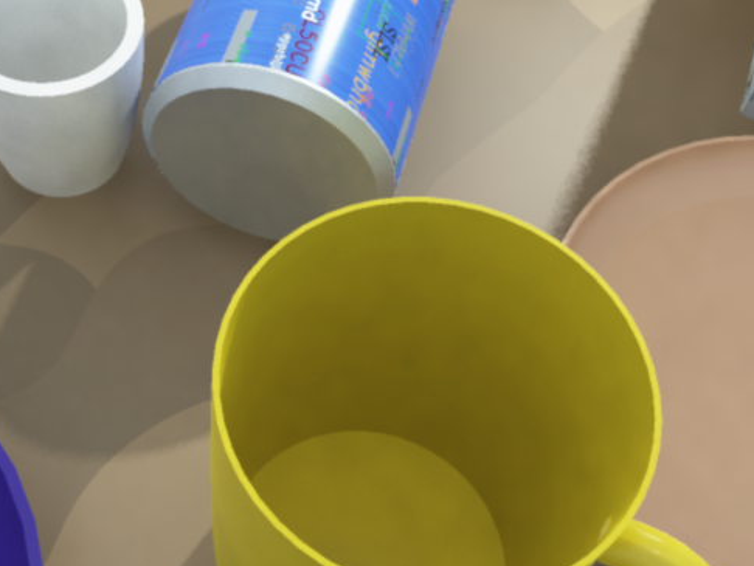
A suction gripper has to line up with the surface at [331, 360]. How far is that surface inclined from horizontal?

88°

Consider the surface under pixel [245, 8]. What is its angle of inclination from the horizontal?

23°

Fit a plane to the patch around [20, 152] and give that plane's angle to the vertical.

8°

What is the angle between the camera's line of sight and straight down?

32°

